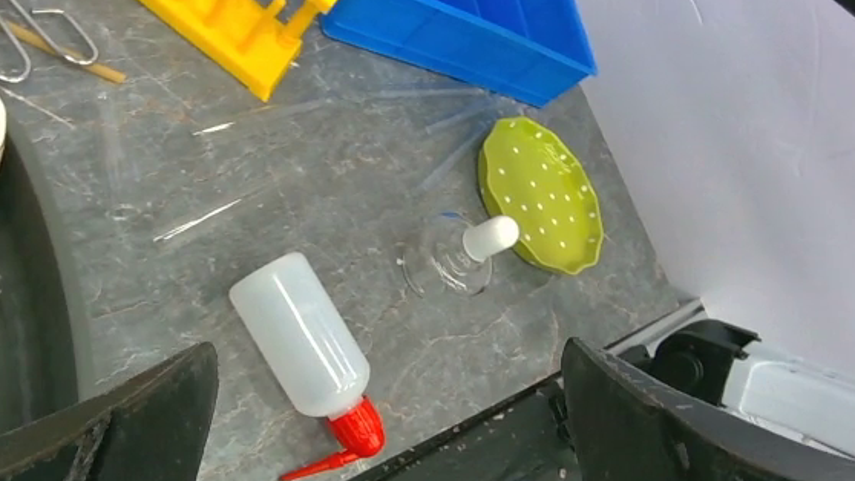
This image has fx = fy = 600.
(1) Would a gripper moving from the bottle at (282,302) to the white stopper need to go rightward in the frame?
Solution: yes
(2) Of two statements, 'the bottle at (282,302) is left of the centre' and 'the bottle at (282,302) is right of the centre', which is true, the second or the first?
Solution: the first
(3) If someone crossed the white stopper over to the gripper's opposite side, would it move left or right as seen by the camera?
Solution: left
